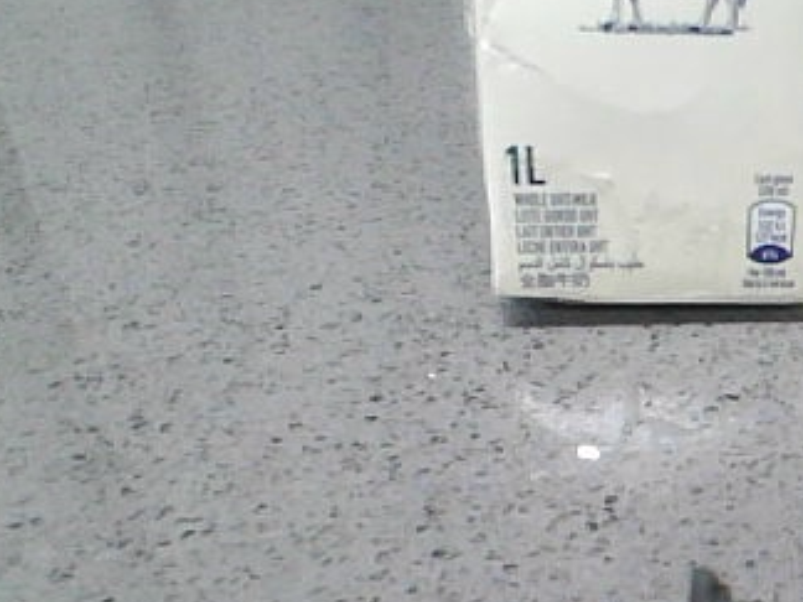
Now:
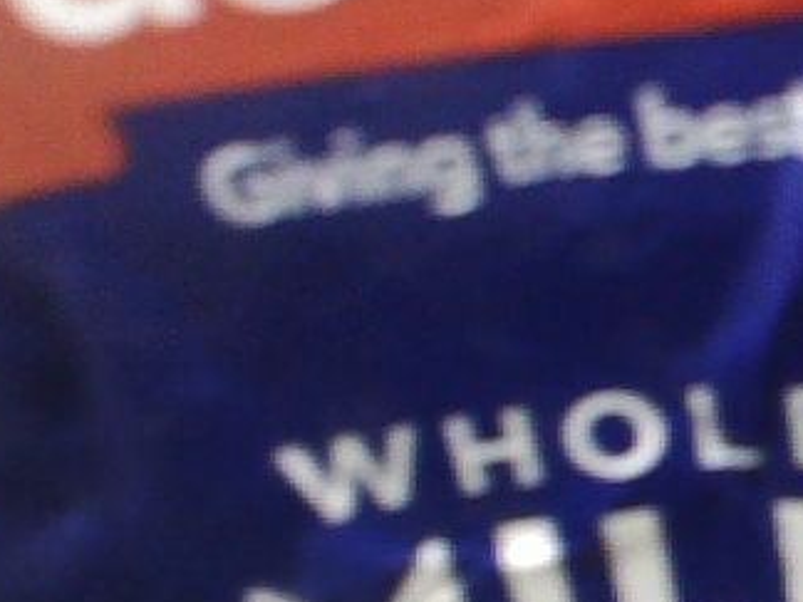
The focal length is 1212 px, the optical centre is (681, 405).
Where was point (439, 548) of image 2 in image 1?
out of view
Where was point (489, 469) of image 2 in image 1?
out of view
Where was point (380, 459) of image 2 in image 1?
out of view
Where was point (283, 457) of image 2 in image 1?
out of view
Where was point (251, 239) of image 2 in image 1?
out of view
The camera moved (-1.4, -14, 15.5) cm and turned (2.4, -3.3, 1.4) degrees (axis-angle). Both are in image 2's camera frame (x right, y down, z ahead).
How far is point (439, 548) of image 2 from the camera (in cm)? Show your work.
In image 1: out of view, so can't triangulate
Depth by eye ≈ 6.0 cm
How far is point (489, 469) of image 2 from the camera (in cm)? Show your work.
In image 1: out of view, so can't triangulate
Depth by eye ≈ 5.9 cm
